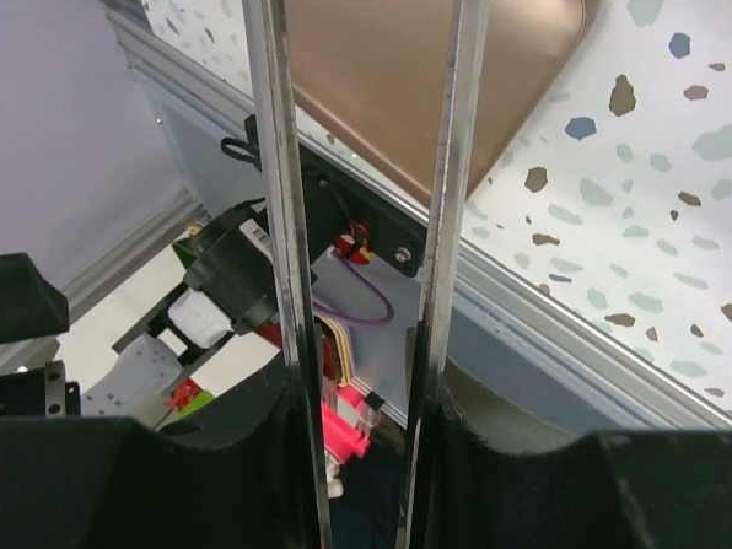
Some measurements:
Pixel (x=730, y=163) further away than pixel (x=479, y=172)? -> no
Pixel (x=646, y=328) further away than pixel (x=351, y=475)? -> no
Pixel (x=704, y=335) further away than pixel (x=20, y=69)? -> no
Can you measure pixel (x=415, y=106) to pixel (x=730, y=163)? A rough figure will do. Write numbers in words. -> seven inches
